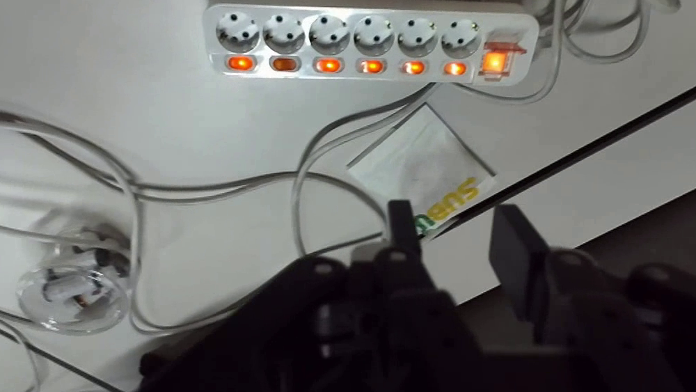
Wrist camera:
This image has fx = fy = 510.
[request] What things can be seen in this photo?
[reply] There is a white power strip, several cables, a Subway napkin or wrapper, a clear container with small items in it, and a dark gripper.
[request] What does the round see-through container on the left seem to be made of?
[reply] It seems to be made of clear plastic.
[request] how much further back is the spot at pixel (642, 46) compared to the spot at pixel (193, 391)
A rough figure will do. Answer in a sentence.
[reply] Behind the spot at pixel (193, 391), at a greater camera distance, sits the spot at pixel (642, 46), by 19 inches.
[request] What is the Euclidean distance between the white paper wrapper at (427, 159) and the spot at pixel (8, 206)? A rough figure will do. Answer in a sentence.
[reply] A straight line from the white paper wrapper at (427, 159) to the spot at pixel (8, 206) would be 20 inches long.
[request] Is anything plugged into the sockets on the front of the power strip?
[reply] No, they are all empty.
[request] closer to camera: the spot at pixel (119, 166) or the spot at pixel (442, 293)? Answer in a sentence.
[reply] Out of the spot at pixel (119, 166) and the spot at pixel (442, 293), closest to the camera is the spot at pixel (442, 293).
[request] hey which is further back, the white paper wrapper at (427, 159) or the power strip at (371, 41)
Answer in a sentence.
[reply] Between the white paper wrapper at (427, 159) and the power strip at (371, 41), the one lying at greater depth is the white paper wrapper.
